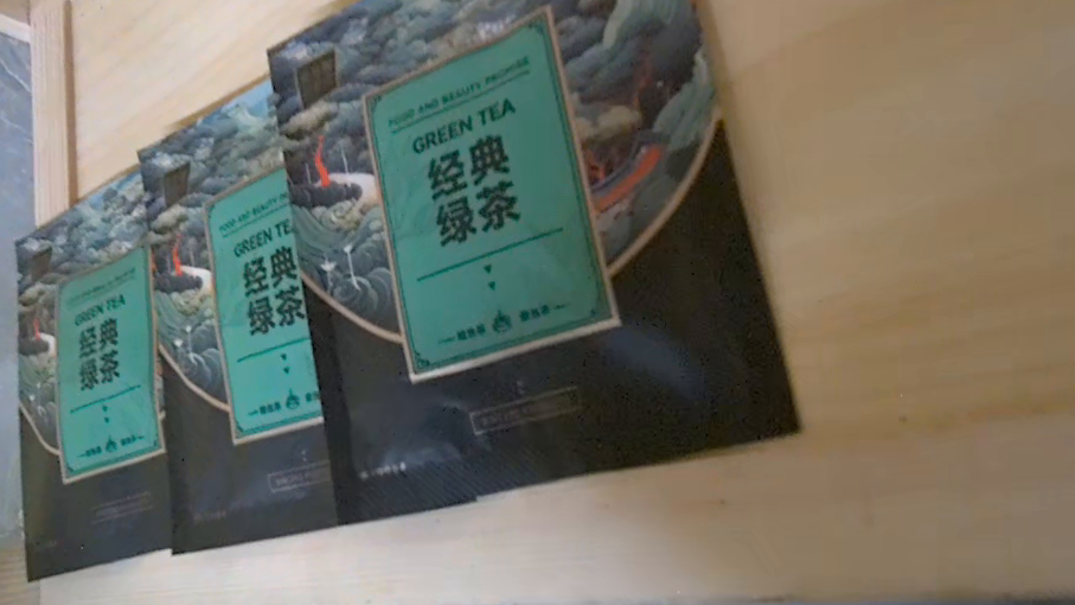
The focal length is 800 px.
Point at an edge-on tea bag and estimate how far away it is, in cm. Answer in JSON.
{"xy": [543, 330], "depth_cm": 13.1}
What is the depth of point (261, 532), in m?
0.166
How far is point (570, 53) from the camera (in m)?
0.132
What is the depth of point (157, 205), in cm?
19.6
